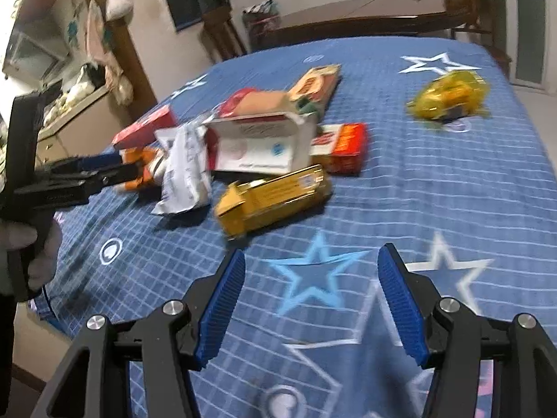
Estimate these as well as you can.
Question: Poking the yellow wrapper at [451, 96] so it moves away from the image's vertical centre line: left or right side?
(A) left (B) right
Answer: A

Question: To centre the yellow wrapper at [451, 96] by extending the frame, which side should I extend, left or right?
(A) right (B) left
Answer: A

